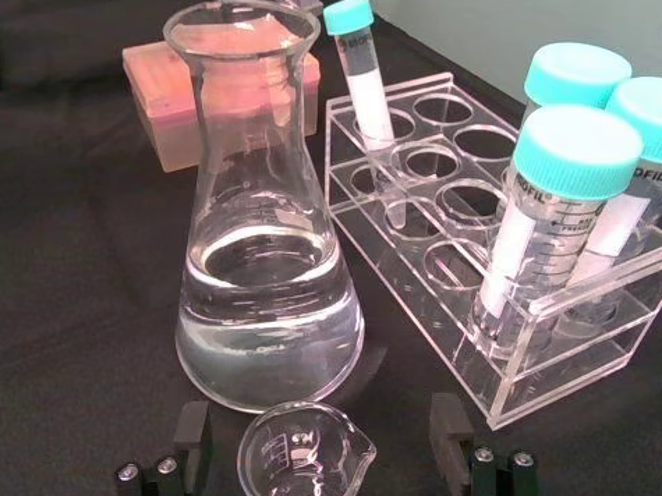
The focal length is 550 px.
[request] What's the depth of the spot at pixel <608, 38> in this frame? Measure in cm. Reply in plain English.
[reply] The camera is separated from the spot at pixel <608, 38> by 64.0 centimeters.
[request] Does the gap between the lens and the conical flask at <268, 268> exceed 8 centimeters? Write 1 for yes and 0 for no.
[reply] 1
[request] Work out how far the spot at pixel <287, 259> is from the conical flask at <268, 268>. Measure in cm. Reply in plain English.
[reply] The distance of the spot at pixel <287, 259> from the conical flask at <268, 268> is about 0.8 centimeters.
[request] i need the depth for the spot at pixel <169, 91>
Measure in cm. Reply in plain English.
[reply] The distance from the camera to the spot at pixel <169, 91> is 33.0 centimeters.
[request] What distance is the spot at pixel <560, 322> from the camera at? Measure in cm. Reply in plain English.
[reply] The distance from the camera to the spot at pixel <560, 322> is 21.7 centimeters.
[request] Tell me if the spot at pixel <41, 364> is nearer to the camera than 10 centimeters. Write 1 for yes and 0 for no.
[reply] 0
[request] Which one is deeper in the image, the spot at pixel <491, 280> or the spot at pixel <25, 252>? Reply in plain English.
[reply] As for the spot at pixel <25, 252> and the spot at pixel <491, 280>, the farther away is the spot at pixel <25, 252>.
[request] Distance of the spot at pixel <287, 259> from the lens? Measure in cm. Reply in plain English.
[reply] The estimated depth of the spot at pixel <287, 259> from the camera is 20.1 centimeters.
